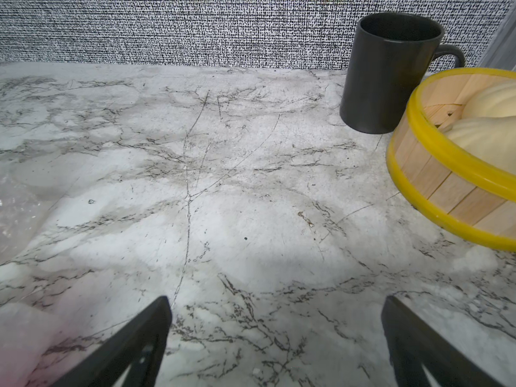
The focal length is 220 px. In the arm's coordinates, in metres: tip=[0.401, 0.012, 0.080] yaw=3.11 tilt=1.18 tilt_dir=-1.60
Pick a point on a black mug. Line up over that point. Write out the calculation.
Black mug: pixel (395, 47)
Spot straight below the gripper: (280, 339)
Error right in the image ≈ 0.109 m
Error up in the image ≈ 0.200 m
Image right, in the arm's axes = (cos(yaw), sin(yaw)) = (cos(3.11), sin(3.11)) = (-1.000, 0.032)
Image up, in the arm's axes = (-sin(yaw), cos(yaw)) = (-0.032, -1.000)
Move = error right × image right + error up × image up = 0.109 × (-1.000, 0.032) + 0.200 × (-0.032, -1.000) = (-0.115, -0.197) m
New position = tip + move = (0.401, 0.012) + (-0.115, -0.197) = (0.286, -0.185) m
Length of the move = √((-0.115)² + (-0.197)²) = 0.228 m
Lined up before moving (within 0.02 m)? 0.228 ≥ 0.02, so no
